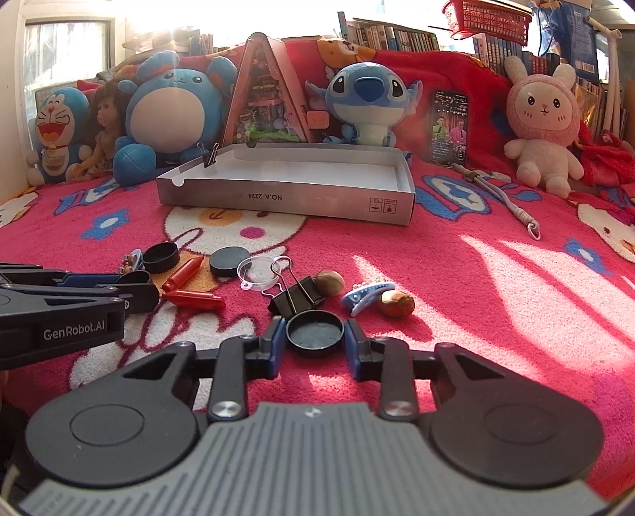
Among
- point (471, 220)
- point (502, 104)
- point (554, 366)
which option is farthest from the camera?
point (502, 104)

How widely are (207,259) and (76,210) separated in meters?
0.30

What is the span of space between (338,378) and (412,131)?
53.1 centimetres

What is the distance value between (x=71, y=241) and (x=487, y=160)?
0.70 m

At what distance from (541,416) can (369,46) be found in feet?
2.31

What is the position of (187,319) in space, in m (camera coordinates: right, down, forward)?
(-0.081, 0.043, 0.175)

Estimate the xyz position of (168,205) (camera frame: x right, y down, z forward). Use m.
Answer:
(-0.182, -0.058, 0.337)

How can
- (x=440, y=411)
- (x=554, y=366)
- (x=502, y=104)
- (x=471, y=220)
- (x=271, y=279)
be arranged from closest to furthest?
(x=440, y=411) → (x=554, y=366) → (x=271, y=279) → (x=471, y=220) → (x=502, y=104)

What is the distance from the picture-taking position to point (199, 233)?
275 millimetres

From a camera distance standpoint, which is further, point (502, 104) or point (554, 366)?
point (502, 104)

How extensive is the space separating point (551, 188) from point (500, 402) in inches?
21.16

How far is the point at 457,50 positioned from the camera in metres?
0.50

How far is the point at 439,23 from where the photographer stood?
1.708 feet

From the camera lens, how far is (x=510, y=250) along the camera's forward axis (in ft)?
0.81

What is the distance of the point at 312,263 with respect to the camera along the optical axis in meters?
0.24

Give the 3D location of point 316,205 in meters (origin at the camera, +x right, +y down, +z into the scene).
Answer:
(0.003, -0.047, 0.296)

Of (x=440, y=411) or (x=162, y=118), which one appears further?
(x=162, y=118)

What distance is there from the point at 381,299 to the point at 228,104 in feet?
1.62

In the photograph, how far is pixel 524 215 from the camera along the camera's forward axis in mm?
304

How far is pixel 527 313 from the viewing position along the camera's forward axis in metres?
0.17

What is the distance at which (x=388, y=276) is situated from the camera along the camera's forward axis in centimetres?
22.1

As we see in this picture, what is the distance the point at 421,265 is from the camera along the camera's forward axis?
232 mm

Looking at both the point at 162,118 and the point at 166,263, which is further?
the point at 162,118
